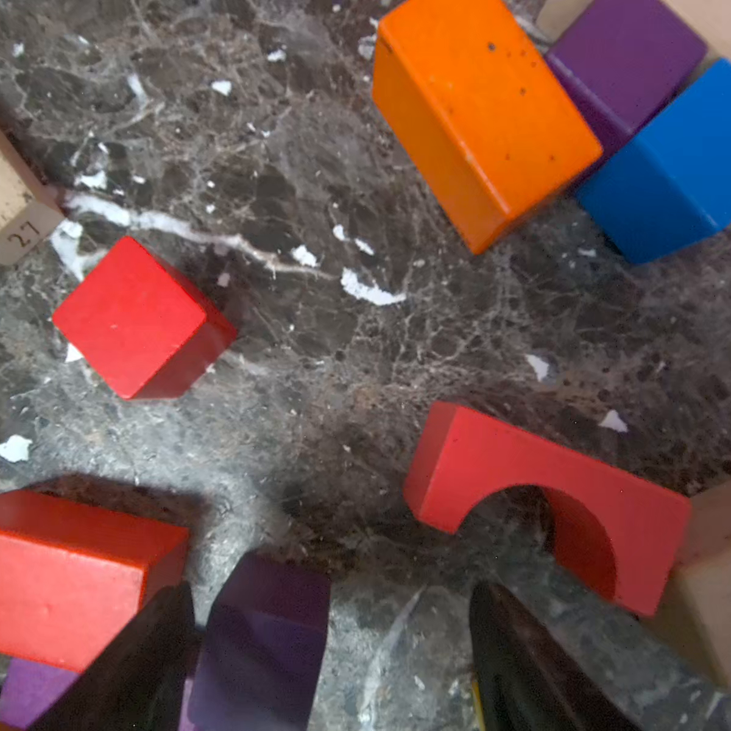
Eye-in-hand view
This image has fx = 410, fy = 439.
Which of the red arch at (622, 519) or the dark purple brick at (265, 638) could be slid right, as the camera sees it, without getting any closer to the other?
the red arch

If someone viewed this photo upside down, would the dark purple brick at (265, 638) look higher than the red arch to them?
yes

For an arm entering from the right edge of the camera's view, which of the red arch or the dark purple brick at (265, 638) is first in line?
the red arch

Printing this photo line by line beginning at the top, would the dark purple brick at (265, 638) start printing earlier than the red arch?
no

